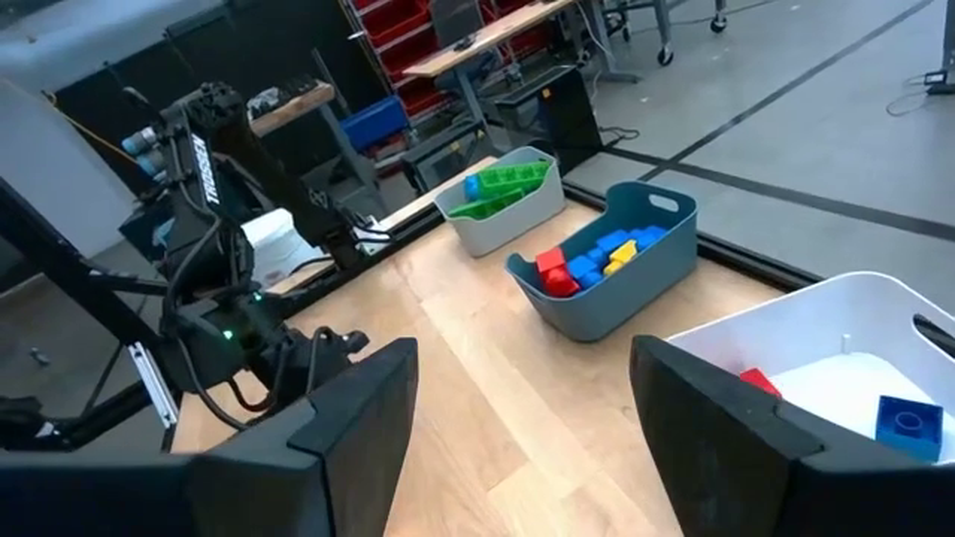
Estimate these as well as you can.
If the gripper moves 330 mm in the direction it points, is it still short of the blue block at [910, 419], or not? no
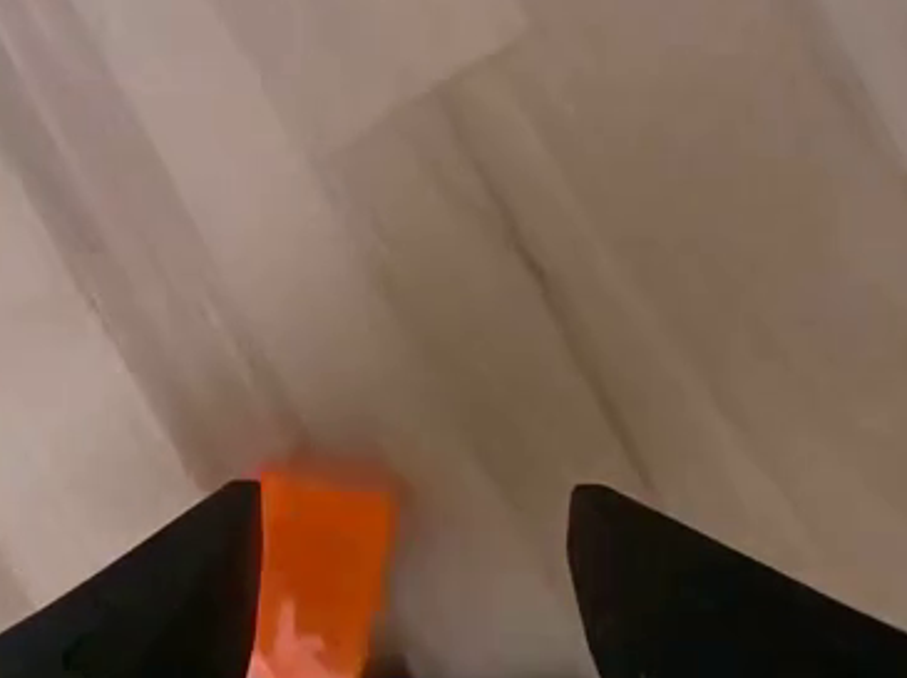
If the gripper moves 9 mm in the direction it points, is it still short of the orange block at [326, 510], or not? yes
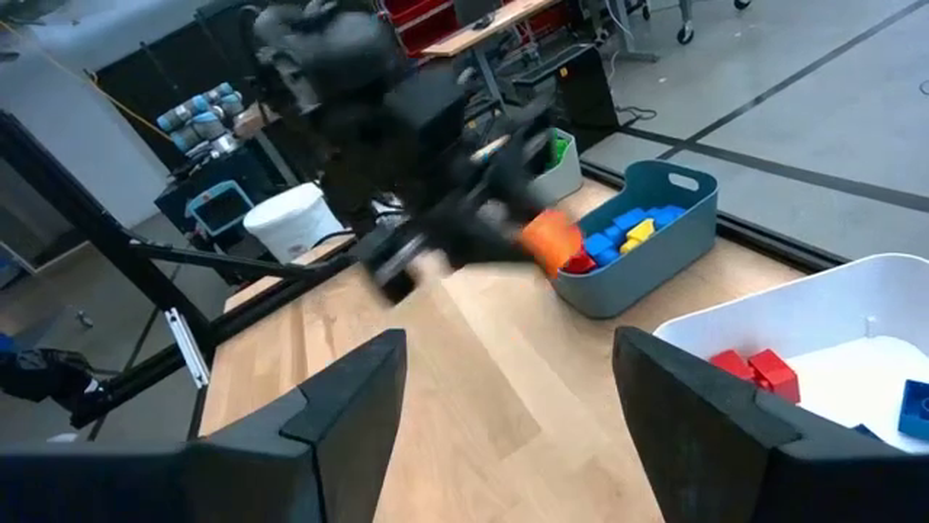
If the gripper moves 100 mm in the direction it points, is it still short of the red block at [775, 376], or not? yes
